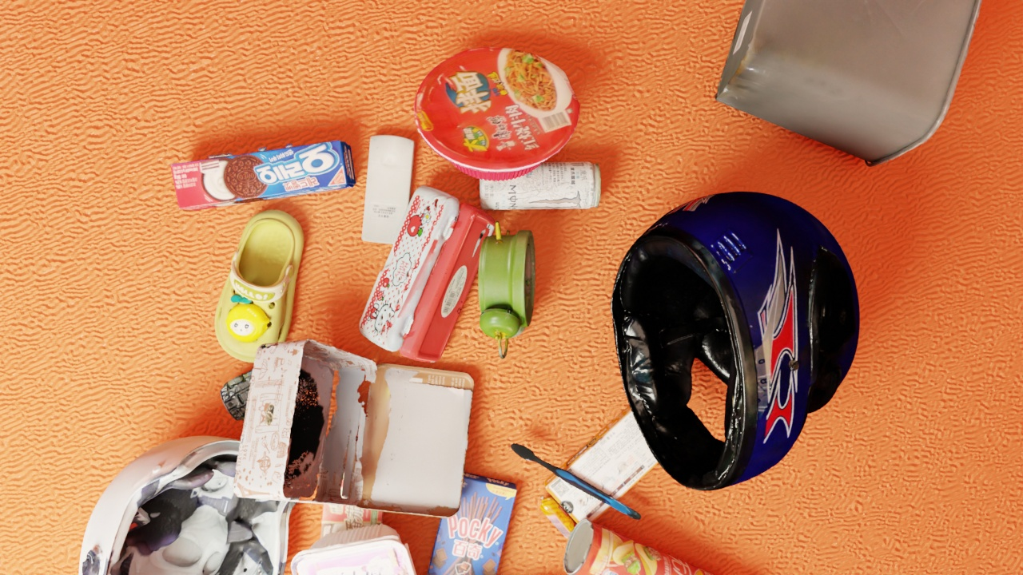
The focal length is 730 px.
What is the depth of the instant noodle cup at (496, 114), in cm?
87.3
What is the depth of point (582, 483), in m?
0.907
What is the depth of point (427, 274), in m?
0.853
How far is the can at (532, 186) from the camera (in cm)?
90.7
